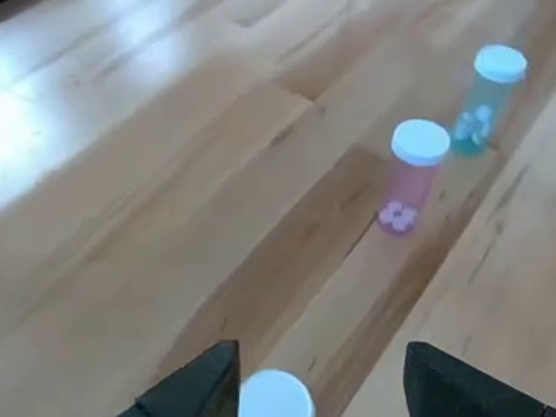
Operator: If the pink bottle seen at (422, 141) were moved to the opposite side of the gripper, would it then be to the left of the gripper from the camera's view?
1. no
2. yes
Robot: 2
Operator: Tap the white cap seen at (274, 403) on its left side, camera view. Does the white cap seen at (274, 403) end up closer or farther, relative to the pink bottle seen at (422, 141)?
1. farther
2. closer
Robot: 2
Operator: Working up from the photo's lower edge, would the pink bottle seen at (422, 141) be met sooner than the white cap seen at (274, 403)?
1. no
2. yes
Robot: 1
